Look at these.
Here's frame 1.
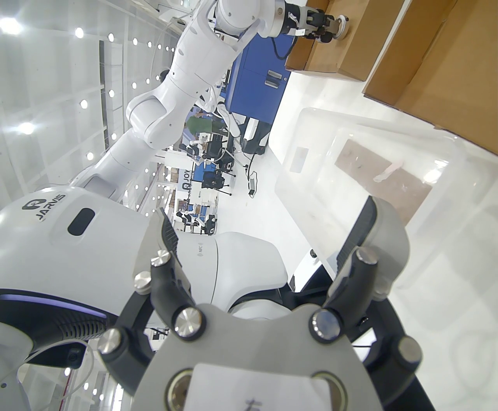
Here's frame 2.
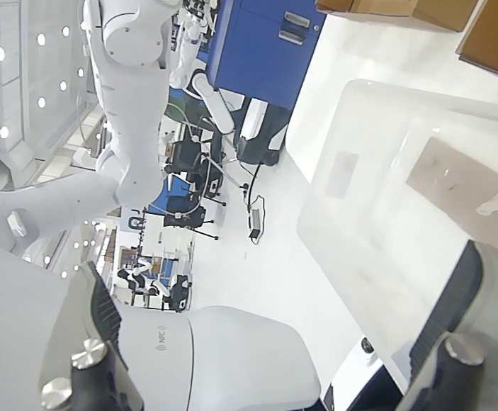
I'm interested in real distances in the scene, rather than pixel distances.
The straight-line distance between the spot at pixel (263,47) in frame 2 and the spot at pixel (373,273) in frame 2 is 1.2 m.
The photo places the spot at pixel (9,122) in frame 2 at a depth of 5.0 m.
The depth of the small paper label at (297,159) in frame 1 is 0.4 m.
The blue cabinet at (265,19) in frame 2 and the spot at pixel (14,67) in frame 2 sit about 5.0 m from each other.
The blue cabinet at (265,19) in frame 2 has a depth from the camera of 1.4 m.
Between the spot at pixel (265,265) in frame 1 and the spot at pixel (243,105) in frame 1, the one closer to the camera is the spot at pixel (265,265) in frame 1.
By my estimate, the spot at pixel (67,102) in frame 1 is 3.2 m from the camera.
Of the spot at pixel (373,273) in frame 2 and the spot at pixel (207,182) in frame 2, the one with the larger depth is the spot at pixel (207,182) in frame 2.
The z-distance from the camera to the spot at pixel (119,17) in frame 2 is 0.4 m.
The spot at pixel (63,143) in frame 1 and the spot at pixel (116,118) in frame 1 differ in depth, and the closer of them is the spot at pixel (63,143) in frame 1.
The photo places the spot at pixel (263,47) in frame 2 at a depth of 1.4 m.
